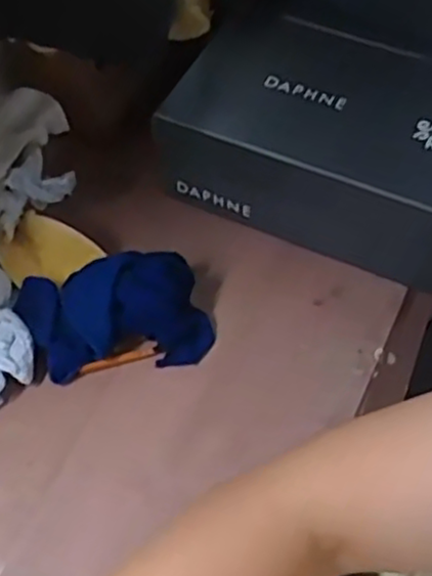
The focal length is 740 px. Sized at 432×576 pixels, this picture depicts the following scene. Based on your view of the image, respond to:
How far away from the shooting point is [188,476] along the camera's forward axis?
0.54 metres

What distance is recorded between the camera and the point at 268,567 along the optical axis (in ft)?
1.08

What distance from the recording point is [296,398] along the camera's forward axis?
0.57 m

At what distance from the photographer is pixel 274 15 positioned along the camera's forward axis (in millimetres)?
713

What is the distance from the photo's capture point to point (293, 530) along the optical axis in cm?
32.3

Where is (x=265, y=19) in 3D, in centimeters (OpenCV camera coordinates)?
(4.6, -24.4, 71.3)

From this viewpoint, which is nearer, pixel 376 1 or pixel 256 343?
pixel 256 343

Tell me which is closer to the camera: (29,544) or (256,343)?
(29,544)

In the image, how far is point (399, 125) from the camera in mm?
620

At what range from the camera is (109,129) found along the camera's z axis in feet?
2.25

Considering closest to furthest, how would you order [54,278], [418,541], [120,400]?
1. [418,541]
2. [120,400]
3. [54,278]

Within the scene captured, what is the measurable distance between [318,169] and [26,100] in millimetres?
260

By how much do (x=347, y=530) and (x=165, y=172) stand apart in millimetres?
428

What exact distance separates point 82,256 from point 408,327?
28.7 centimetres

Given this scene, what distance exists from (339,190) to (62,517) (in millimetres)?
326

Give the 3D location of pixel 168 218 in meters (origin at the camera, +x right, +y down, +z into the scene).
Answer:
(-0.043, -0.061, 0.680)

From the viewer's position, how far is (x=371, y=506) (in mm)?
311

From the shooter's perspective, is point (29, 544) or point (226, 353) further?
point (226, 353)

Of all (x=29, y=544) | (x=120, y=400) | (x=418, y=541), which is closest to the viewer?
(x=418, y=541)

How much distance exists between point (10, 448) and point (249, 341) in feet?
0.68

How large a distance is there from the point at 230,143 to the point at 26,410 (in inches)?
10.51

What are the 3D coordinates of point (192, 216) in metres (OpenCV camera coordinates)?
(-0.021, -0.064, 0.686)

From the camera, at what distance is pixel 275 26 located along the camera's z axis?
0.71 m
